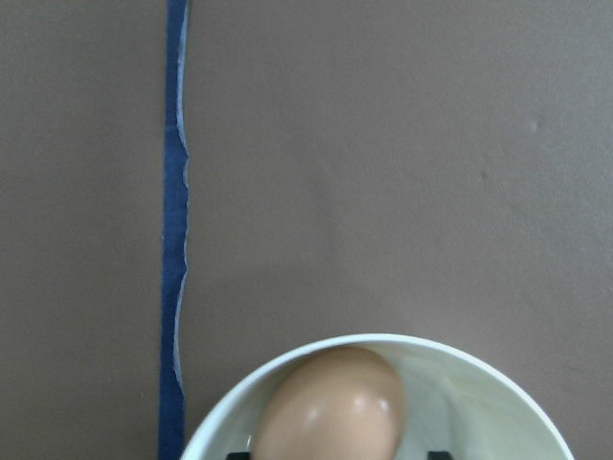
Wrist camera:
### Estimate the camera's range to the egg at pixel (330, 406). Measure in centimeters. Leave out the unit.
13.4

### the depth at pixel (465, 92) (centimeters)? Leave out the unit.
17.9

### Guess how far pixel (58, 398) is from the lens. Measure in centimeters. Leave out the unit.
17.5

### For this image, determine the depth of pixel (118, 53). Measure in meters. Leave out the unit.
0.181

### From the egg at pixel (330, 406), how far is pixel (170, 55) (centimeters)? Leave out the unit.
14.7

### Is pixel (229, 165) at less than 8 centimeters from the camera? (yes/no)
no

